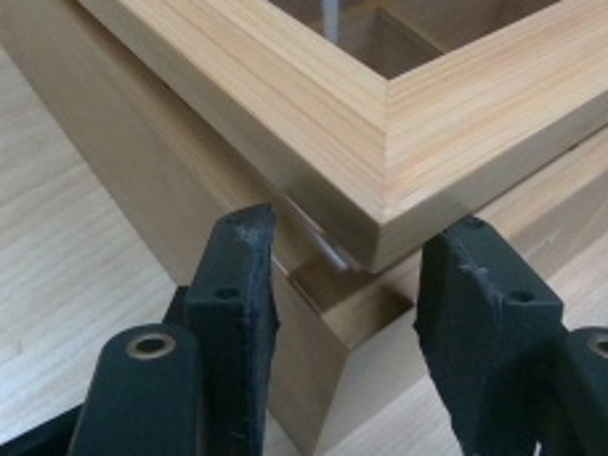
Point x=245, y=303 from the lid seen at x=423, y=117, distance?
42 millimetres
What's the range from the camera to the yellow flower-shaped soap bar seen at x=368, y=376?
no yellow flower-shaped soap bar in view
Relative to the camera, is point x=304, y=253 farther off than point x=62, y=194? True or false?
false
